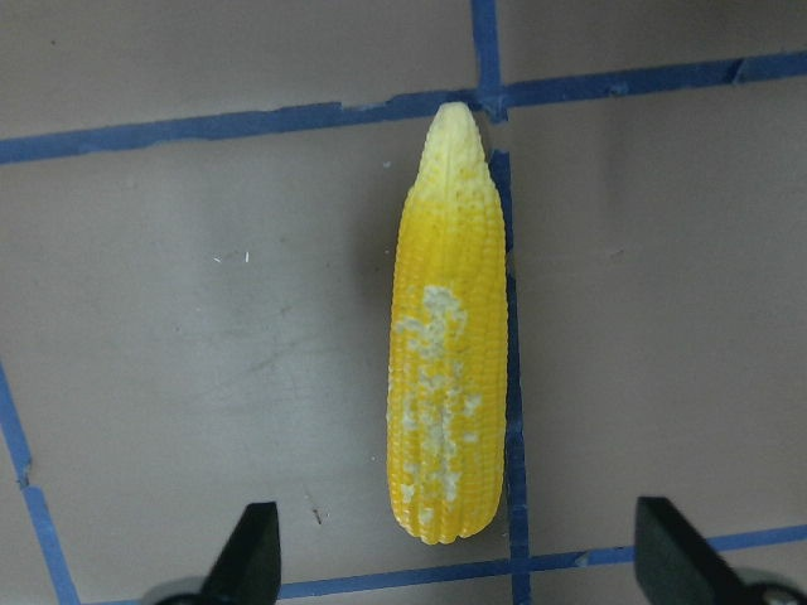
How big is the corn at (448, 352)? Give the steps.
Actual size ≈ 18.5 cm
Edges: (442, 543), (456, 103)
Size in the image = √((456 - 442)² + (543 - 103)²) = 440 px
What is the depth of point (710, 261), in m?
0.273
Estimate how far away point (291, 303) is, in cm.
27.6
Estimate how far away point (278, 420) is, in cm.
29.5
